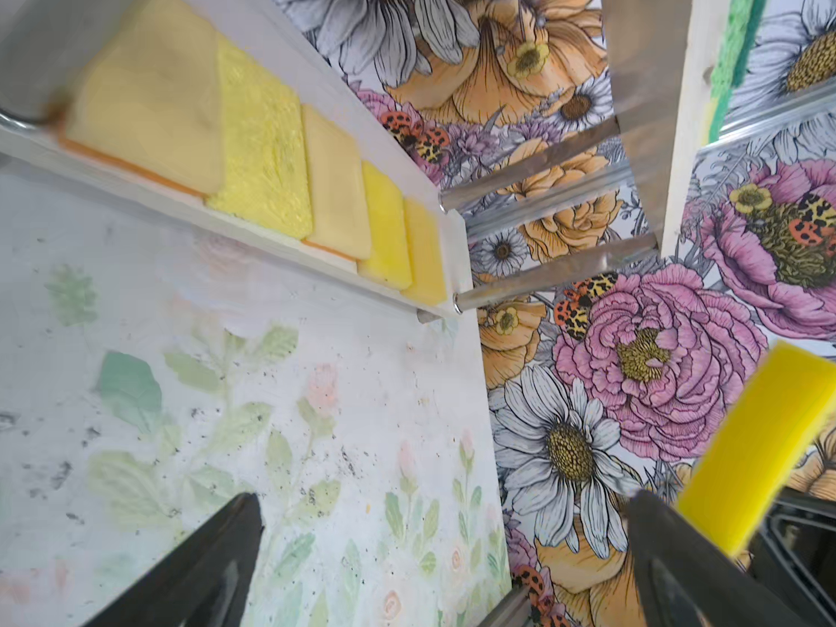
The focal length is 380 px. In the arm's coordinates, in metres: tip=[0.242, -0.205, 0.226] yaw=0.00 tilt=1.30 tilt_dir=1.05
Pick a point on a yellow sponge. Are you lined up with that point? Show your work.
Yellow sponge: pixel (387, 267)
Going straight down, the gripper lands at: (53, 524)
Offset right in the image: about 0.147 m
Offset up in the image: about 0.211 m
Image right, in the arm's axes = (cos(yaw), sin(yaw)) = (cos(0.00), sin(0.00)) = (1.000, 0.000)
Image up, in the arm's axes = (-sin(yaw), cos(yaw)) = (0.000, 1.000)
Move = offset right * image right + offset up * image up = 0.147 * (1.000, 0.000) + 0.211 * (0.000, 1.000) = (0.147, 0.211) m
Target = tip + move = (0.242, -0.205) + (0.147, 0.211) = (0.389, 0.006) m
Distance to move = sqrt(0.147^2 + 0.211^2) = 0.257 m
Lined up (within 0.02 m)? 0.257 >= 0.02, so no
